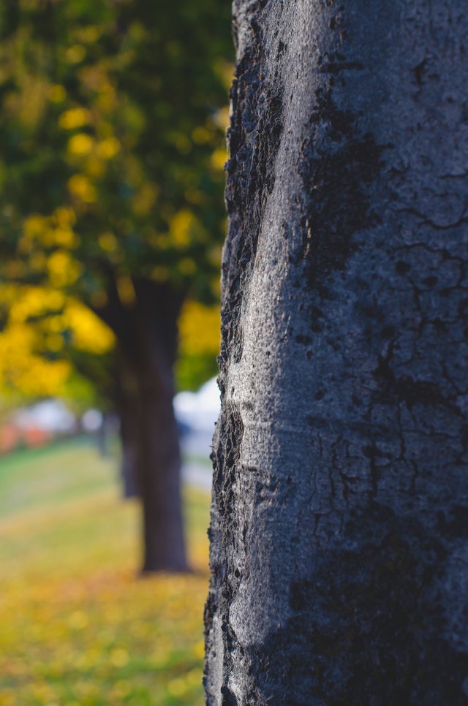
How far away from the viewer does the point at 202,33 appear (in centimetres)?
669

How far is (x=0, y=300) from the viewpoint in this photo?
911 cm

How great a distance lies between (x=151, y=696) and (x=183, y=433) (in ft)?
131

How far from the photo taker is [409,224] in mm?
1284

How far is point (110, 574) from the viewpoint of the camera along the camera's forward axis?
487 inches

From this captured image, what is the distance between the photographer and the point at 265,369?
1.47m

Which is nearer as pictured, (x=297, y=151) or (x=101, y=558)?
(x=297, y=151)

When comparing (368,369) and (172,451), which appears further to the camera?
(172,451)

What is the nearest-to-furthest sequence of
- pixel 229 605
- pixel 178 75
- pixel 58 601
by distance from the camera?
pixel 229 605 → pixel 178 75 → pixel 58 601

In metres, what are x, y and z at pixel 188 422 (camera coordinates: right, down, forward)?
(-2.98, 4.55, 49.88)

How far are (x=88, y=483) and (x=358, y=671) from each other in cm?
3469

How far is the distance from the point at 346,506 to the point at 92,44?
256 inches

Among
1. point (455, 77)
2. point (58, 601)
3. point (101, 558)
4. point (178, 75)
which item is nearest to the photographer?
point (455, 77)

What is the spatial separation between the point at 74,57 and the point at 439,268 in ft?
22.4

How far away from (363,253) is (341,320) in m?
0.12

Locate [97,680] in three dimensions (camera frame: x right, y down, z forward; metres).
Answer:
(-1.08, 2.60, 6.08)

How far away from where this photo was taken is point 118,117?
7.04 meters

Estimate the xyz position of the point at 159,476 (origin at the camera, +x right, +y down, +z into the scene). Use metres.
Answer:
(-1.11, 1.82, 11.34)

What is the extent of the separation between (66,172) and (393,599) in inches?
238

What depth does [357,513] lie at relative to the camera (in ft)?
4.32

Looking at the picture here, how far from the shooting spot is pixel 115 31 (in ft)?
23.0

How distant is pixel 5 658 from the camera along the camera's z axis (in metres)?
7.17

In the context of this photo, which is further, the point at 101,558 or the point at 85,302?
the point at 101,558
